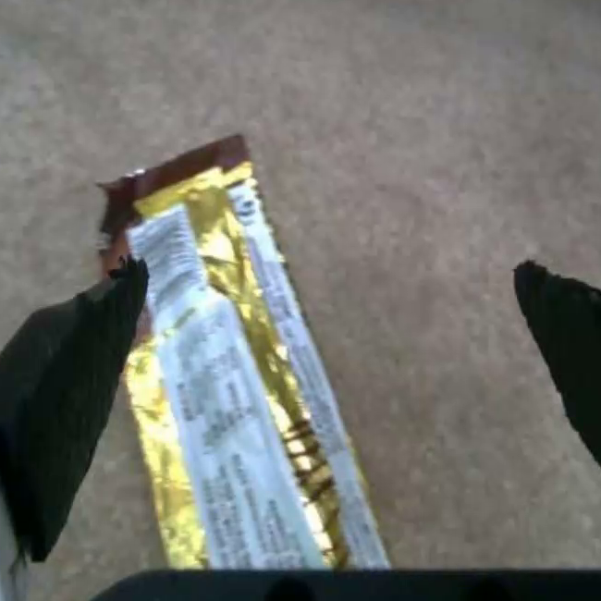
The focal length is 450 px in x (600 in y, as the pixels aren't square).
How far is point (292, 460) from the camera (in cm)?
15.0
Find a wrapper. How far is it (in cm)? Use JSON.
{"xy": [240, 359], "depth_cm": 16.3}
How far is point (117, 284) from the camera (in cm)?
10.6
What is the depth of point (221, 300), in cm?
17.3
